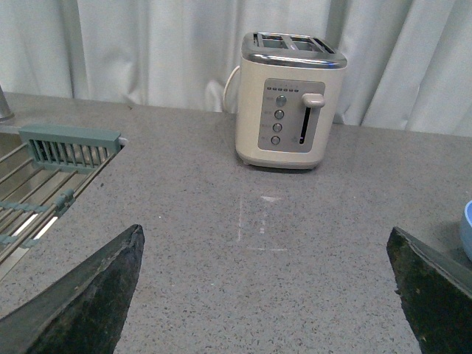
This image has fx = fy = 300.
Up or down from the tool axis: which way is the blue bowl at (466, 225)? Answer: Move down.
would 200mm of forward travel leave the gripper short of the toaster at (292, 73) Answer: yep
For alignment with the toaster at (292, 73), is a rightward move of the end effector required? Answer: yep
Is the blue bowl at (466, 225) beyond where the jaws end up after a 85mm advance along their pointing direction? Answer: yep
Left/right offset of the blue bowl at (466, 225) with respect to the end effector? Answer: Should be 260mm right.
